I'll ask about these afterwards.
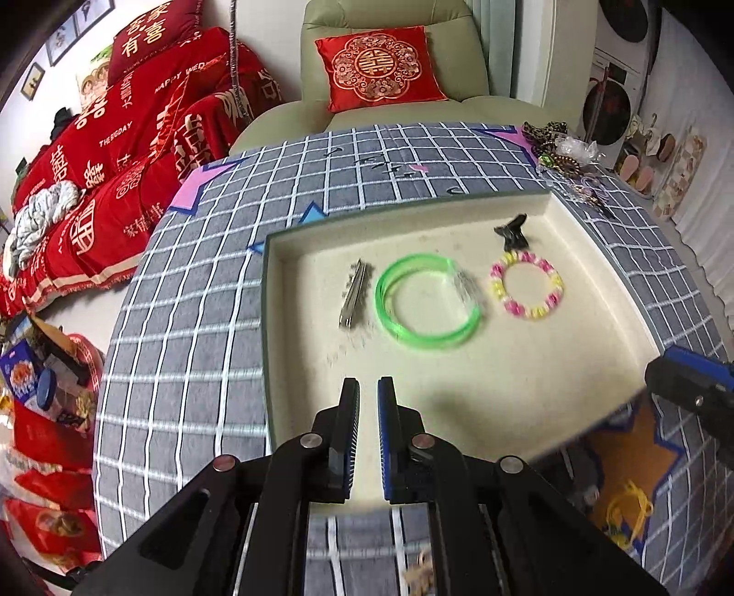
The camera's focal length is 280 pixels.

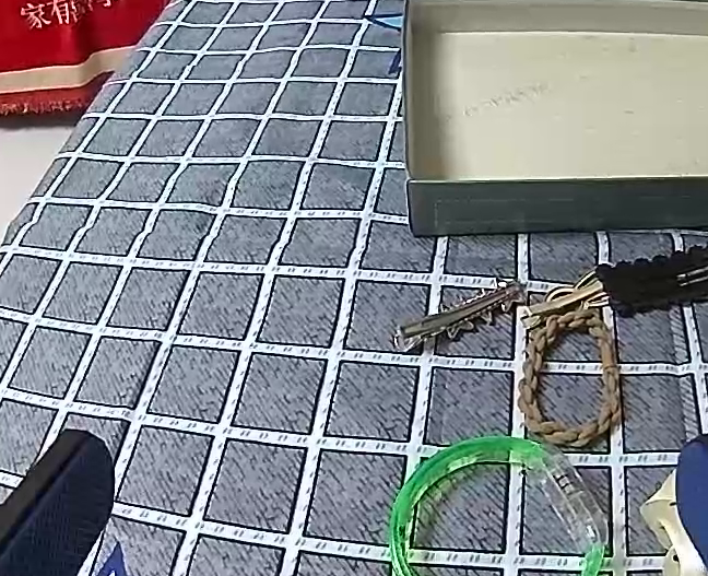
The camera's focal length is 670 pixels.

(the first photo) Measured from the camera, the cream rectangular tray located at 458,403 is 16.8 centimeters away.
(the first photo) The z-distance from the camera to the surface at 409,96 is 74.2 centimeters.
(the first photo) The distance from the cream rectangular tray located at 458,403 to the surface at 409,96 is 98.0 centimeters.
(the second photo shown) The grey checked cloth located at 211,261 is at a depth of 33.3 centimeters.
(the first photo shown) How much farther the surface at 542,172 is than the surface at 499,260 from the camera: 9.0 centimeters.
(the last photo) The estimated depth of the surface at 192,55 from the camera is 47.8 centimeters.
